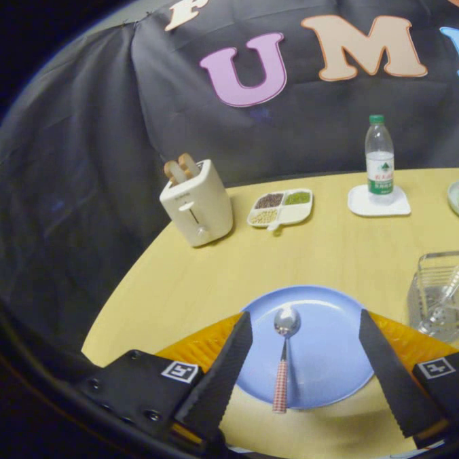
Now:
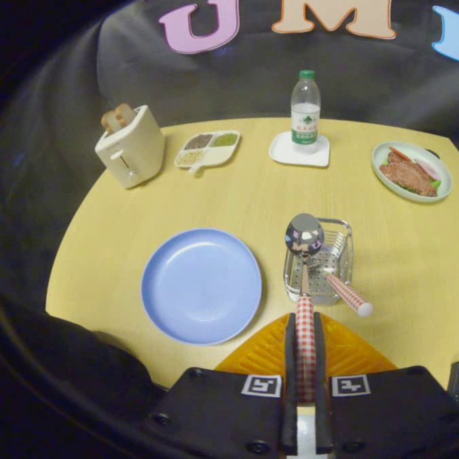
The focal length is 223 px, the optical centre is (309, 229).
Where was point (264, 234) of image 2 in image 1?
[367, 286]
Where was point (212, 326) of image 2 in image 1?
[321, 390]
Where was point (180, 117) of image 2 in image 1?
[243, 178]
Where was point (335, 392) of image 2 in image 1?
on the gripper
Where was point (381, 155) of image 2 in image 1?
[454, 195]
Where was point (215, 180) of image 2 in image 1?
[297, 237]
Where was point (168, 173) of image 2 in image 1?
[240, 232]
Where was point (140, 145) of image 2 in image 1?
[211, 199]
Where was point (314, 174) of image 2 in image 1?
[399, 223]
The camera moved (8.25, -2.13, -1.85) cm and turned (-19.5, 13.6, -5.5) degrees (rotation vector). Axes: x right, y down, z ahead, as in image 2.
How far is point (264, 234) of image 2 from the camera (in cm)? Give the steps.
In image 1: (367, 286)
Lens distortion: too large to triangulate
Estimated depth: about 37.2 cm
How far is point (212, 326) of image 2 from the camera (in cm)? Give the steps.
In image 1: (321, 390)
Lens distortion: too large to triangulate
Estimated depth: about 27.2 cm
